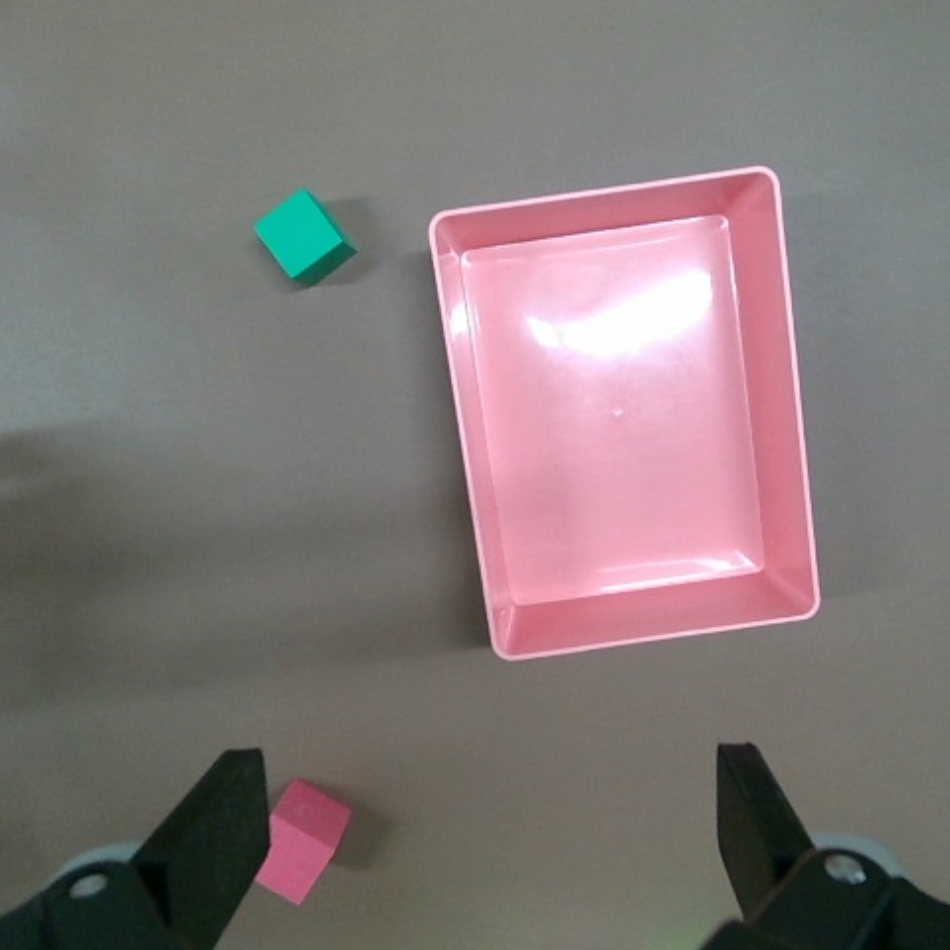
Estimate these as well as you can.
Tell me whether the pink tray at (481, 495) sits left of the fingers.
Yes.
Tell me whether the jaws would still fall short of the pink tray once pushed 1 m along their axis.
No.
